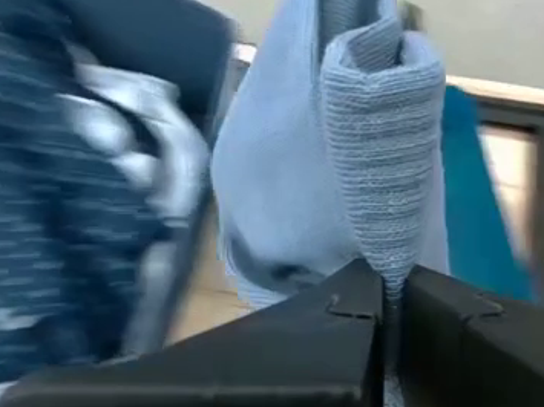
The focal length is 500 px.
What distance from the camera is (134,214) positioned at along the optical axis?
0.31 metres

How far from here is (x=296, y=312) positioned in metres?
0.07

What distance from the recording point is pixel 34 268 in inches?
11.22

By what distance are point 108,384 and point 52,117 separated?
1.022ft

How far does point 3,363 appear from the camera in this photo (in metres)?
0.29

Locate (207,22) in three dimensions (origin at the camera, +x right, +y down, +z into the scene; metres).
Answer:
(-0.040, -0.117, 0.324)

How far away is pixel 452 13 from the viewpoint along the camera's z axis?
136.7cm

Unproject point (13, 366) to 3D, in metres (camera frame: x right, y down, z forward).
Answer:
(-0.141, 0.090, 0.294)

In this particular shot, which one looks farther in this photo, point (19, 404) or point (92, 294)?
point (92, 294)

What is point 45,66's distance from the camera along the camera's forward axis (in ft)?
1.11

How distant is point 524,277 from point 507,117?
15.1 centimetres

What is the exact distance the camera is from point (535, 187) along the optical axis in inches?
14.94

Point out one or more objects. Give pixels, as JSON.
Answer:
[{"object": "pale blue knit cloth", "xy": [334, 120]}]

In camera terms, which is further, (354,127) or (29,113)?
(29,113)

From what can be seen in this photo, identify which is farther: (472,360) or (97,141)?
(97,141)

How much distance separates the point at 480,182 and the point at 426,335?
31.2 cm

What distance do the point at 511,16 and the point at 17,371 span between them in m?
1.48

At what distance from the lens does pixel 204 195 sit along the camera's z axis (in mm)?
327
